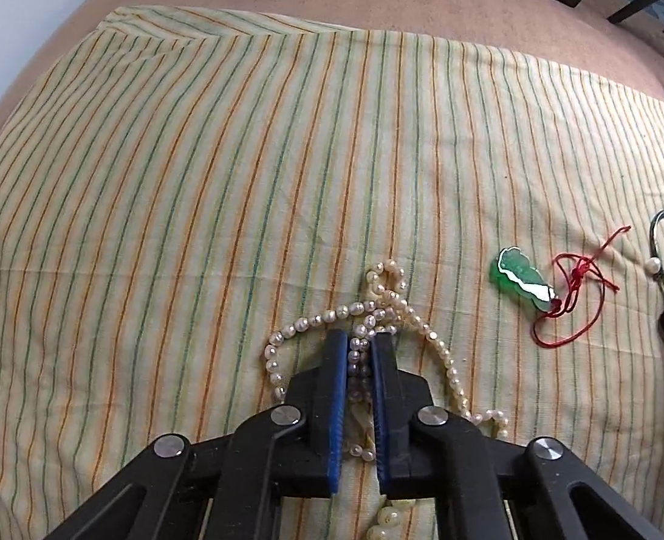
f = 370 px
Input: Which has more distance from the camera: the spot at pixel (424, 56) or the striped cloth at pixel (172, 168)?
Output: the spot at pixel (424, 56)
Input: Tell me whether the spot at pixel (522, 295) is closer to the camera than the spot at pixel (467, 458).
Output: no
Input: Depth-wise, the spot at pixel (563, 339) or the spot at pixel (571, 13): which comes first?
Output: the spot at pixel (563, 339)
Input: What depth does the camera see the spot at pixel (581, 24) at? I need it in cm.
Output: 23.4 cm
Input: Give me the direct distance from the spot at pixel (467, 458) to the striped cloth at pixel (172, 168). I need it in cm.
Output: 14.3 cm
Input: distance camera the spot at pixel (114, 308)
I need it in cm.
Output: 12.1 cm
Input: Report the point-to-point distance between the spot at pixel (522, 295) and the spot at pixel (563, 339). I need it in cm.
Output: 2.6 cm
